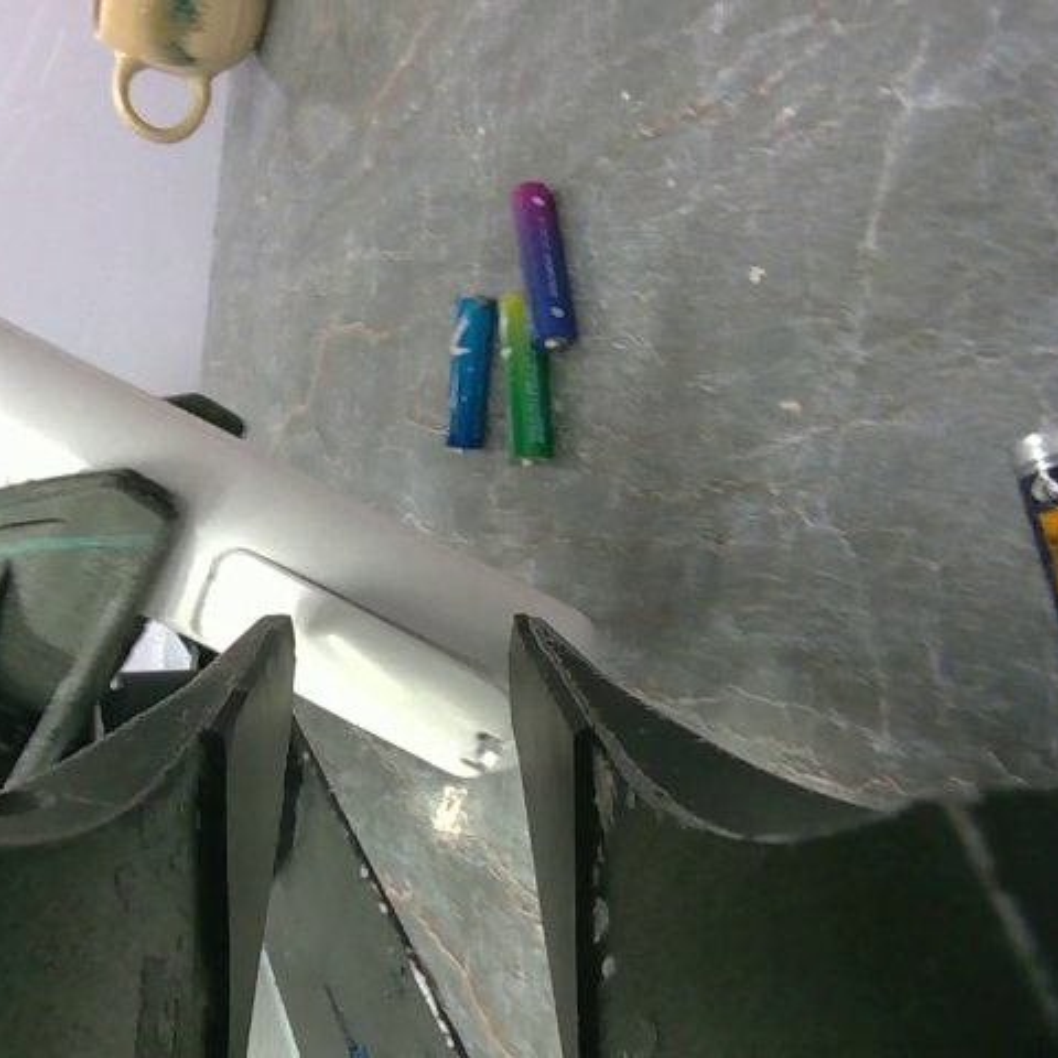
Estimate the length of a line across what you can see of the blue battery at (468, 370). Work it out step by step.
Real size ≈ 4.1 cm
Edges: (461, 448), (476, 297)
Size in the image = √((476 − 461)² + (448 − 297)²) = 152 px
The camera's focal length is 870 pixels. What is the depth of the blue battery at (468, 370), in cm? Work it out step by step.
Depth = focal length × real size / size in the image = 870 × 4.1 / 152 = 23.5 cm
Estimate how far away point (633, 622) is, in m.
0.183
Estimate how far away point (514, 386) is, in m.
0.213
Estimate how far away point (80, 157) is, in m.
0.599
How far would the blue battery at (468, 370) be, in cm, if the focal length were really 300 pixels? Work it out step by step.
Depth = focal length × real size / size in the image = 300 × 4.1 / 152 = 8.1 cm
